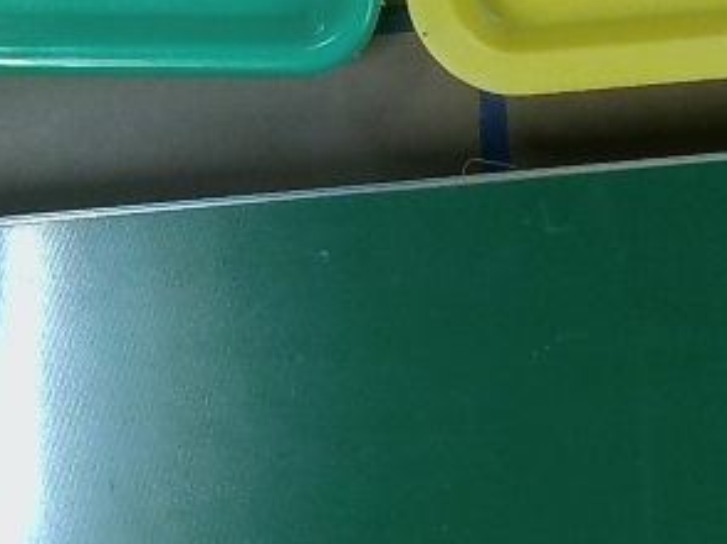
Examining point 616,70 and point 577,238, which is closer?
point 577,238

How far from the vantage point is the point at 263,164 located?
42.8cm

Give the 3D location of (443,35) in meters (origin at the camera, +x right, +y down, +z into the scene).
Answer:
(0.027, -0.078, 0.383)

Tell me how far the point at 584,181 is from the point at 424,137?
86 millimetres

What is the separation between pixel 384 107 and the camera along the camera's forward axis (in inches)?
16.52

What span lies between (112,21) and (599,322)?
7.88 inches

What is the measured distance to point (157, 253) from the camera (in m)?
0.368

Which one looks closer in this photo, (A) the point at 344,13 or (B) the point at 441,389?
(B) the point at 441,389

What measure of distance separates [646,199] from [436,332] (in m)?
0.078

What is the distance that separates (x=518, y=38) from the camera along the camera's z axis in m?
0.397

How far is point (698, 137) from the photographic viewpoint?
1.345ft

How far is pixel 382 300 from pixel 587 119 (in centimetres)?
11.0

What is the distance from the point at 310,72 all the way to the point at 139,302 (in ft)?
0.311

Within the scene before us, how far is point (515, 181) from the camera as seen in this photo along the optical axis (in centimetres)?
35.3

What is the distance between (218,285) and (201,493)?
6.9cm

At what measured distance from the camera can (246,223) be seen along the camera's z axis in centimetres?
36.4

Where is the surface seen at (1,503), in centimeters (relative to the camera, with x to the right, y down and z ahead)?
(-11.6, 7.5, 38.8)

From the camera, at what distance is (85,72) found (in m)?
0.401

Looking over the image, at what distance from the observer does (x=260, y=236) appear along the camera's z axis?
36.4cm

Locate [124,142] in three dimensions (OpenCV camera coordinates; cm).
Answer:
(-8.5, -4.7, 43.1)

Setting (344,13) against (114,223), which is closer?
(114,223)
